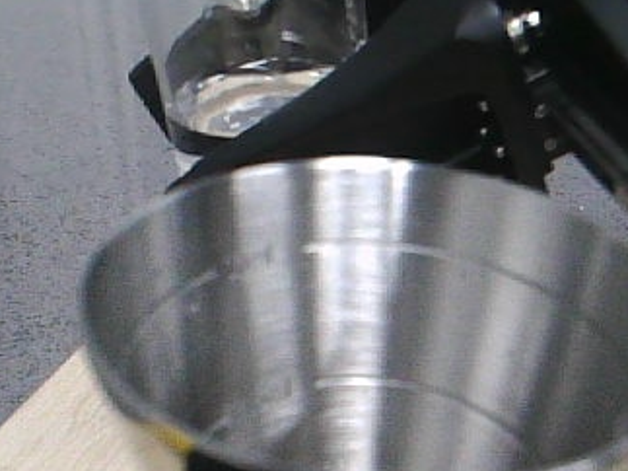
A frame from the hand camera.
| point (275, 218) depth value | 4.5 inches. |
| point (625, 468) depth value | 2.9 inches. |
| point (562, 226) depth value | 4.2 inches. |
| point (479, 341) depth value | 4.8 inches. |
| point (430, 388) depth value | 5.1 inches. |
